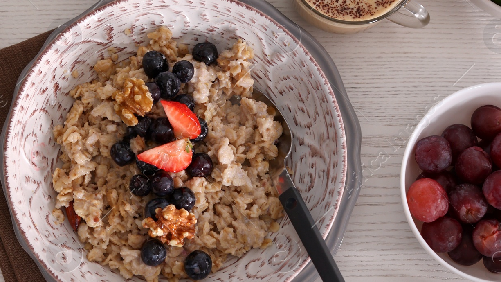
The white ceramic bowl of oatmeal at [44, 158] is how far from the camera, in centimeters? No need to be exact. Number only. 51
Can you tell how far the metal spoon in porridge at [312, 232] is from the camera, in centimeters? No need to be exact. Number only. 45
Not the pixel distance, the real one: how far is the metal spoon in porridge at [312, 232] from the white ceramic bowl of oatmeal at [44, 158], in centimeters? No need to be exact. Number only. 18
